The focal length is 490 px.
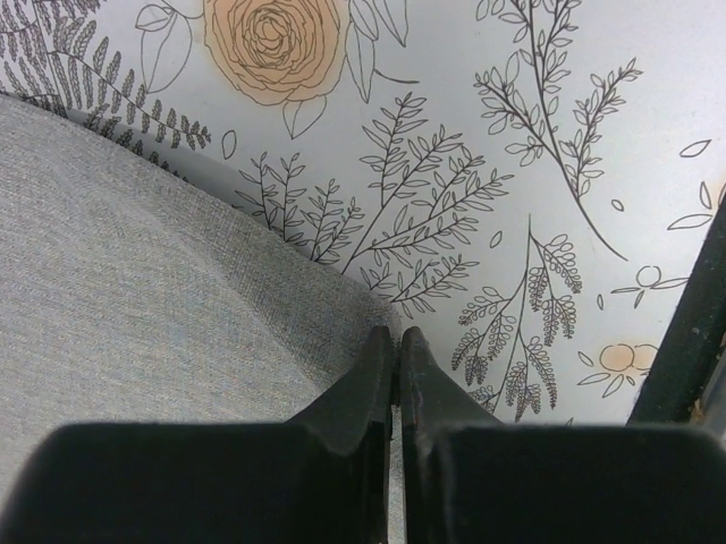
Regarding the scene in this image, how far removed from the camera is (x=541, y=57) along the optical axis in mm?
116

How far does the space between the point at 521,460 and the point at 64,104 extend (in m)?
0.177

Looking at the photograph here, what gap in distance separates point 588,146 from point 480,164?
0.028m

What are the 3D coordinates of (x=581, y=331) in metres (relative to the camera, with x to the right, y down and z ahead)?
(0.067, 0.018, 0.146)

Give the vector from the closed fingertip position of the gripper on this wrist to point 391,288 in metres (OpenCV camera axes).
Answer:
(-0.001, -0.015, 0.009)

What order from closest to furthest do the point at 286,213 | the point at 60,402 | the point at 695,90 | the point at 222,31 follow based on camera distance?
the point at 695,90 → the point at 222,31 → the point at 286,213 → the point at 60,402

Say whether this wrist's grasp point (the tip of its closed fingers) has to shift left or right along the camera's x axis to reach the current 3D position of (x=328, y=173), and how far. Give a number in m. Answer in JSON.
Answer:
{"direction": "left", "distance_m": 0.021}

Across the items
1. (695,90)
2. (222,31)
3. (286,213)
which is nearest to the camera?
(695,90)

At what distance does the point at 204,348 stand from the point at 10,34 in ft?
0.380

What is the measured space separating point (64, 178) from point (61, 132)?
16 millimetres

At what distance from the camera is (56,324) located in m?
0.206

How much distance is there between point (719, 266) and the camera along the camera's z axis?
141 millimetres

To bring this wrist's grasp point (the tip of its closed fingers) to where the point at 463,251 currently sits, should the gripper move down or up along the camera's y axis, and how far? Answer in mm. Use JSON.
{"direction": "up", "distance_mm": 26}

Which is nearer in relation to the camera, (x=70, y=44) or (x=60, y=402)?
(x=70, y=44)

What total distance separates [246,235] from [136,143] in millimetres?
44

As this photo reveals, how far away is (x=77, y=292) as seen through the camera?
195 mm

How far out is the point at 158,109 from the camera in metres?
0.151

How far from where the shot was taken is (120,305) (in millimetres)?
192

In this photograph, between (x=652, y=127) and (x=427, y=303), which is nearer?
(x=652, y=127)

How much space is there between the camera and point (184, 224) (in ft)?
0.546

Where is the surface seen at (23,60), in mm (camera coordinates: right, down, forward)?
(-103, -64, 156)

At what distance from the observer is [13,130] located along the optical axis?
0.168 m

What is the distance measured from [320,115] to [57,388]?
17.8 centimetres

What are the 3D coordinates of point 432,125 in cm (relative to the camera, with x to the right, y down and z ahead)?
(1.9, -3.9, 13.1)

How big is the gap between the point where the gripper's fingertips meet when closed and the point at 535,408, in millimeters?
58

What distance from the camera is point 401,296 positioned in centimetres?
15.8

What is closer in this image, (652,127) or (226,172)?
(652,127)
